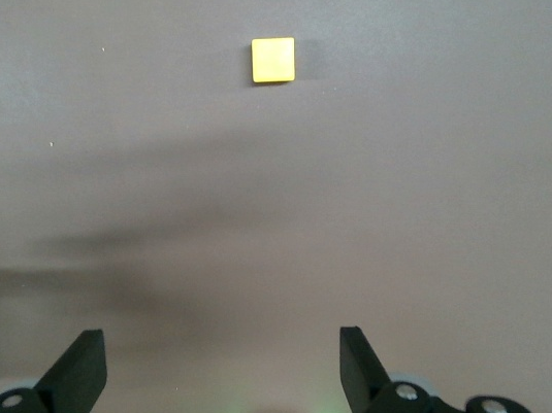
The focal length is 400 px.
> For alignment with the block seen at (272, 61), how should the TCP move sideways and vertically in the tool frame?
Right by 4.3 cm and up by 17.8 cm.
> Estimate the camera's range to the block seen at (272, 61).
Around 49.0 cm.
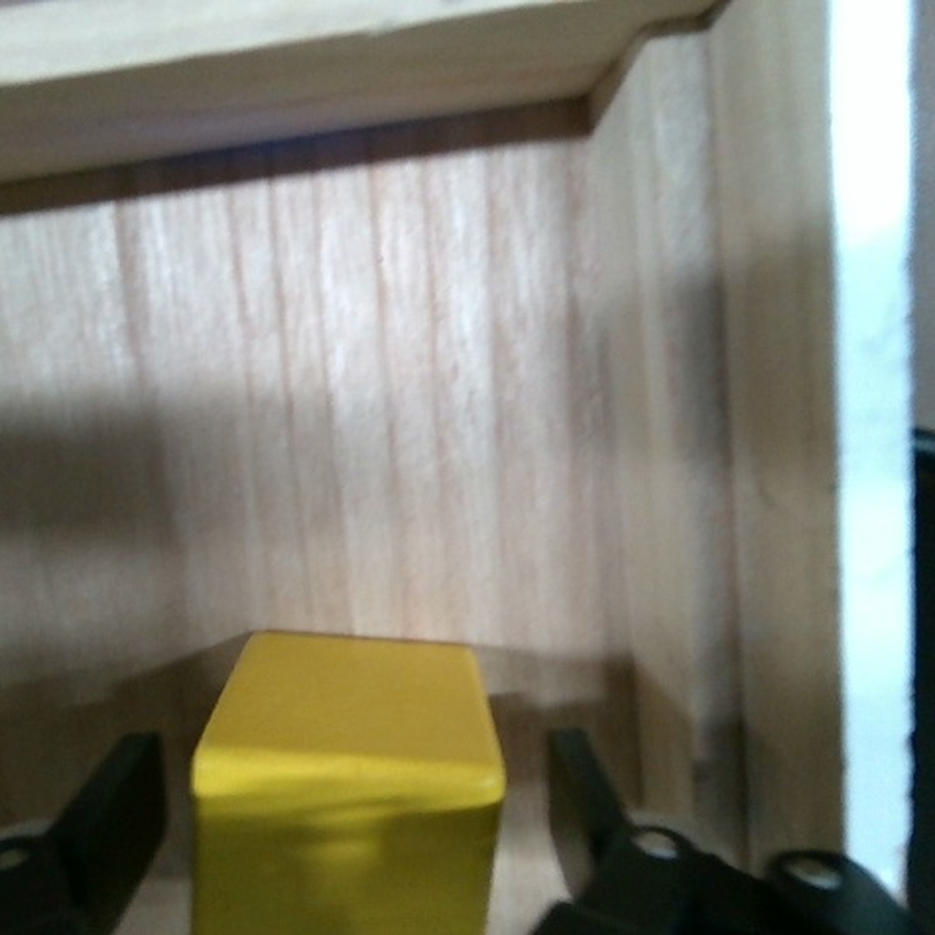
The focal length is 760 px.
> Estimate the camera's range to the yellow block seen at (345, 798).
Around 11.8 cm.
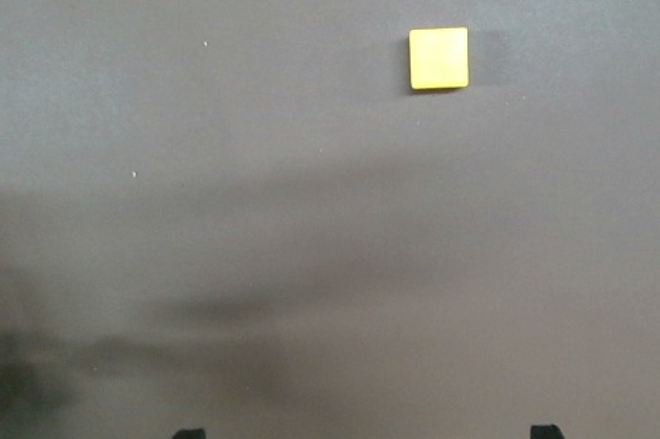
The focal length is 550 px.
> Estimate the camera's range to the block.
Around 49.0 cm.
